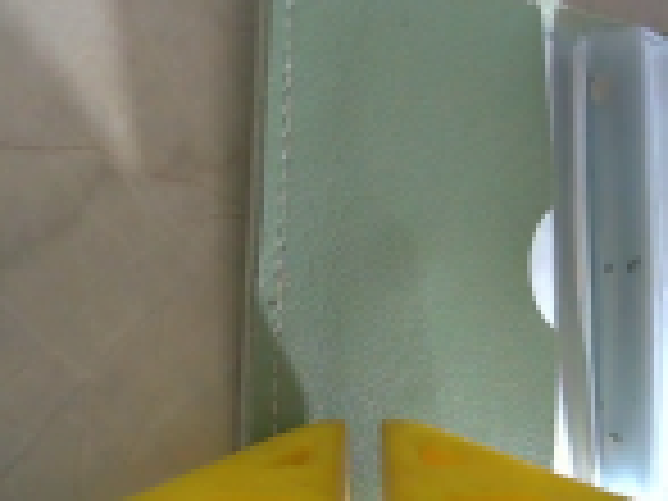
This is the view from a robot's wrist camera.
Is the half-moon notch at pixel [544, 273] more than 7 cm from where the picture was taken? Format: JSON {"value": true}
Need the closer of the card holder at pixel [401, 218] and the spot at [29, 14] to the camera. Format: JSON {"value": "spot at [29, 14]"}
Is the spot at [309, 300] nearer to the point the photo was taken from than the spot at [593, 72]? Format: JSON {"value": true}
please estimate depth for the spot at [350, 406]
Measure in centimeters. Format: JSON {"value_cm": 10.2}
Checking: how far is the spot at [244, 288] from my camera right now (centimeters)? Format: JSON {"value_cm": 9.3}
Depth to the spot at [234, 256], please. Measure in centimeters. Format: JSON {"value_cm": 9.4}
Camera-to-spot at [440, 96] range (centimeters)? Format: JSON {"value_cm": 11.3}
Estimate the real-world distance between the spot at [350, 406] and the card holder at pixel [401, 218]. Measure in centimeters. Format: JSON {"value_cm": 3.0}
